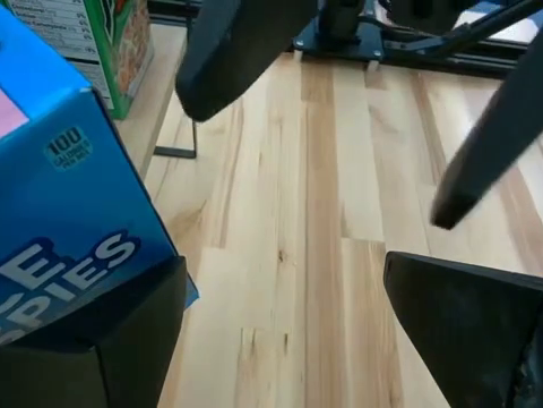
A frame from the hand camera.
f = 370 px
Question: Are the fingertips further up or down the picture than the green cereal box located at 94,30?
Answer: In the picture, the fingertips appear further down.

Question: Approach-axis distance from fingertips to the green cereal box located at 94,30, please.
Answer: Approximately 9.3 centimetres.

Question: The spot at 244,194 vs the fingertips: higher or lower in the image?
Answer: The spot at 244,194 is higher in the image.

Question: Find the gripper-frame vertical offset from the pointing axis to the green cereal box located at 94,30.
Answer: 7.5 centimetres up relative to the gripper axis.

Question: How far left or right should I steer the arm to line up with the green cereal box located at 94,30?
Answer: 8.4 centimetres left, approximately.

